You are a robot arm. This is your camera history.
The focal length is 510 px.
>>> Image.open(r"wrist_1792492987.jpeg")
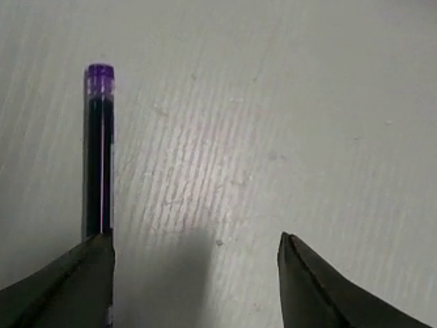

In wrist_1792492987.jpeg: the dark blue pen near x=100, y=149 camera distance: 0.185m
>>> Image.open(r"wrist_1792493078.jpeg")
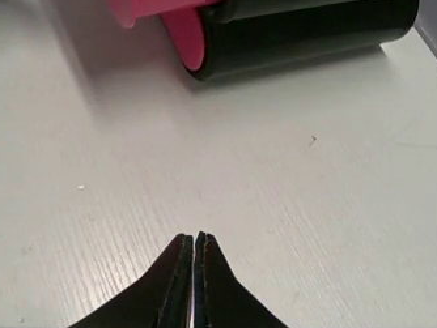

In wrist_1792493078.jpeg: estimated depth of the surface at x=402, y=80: 0.458m
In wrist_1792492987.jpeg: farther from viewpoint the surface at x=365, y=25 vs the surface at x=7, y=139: the surface at x=365, y=25
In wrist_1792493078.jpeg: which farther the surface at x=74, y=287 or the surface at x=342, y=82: the surface at x=342, y=82
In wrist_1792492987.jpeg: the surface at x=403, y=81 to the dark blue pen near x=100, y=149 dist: 0.134m
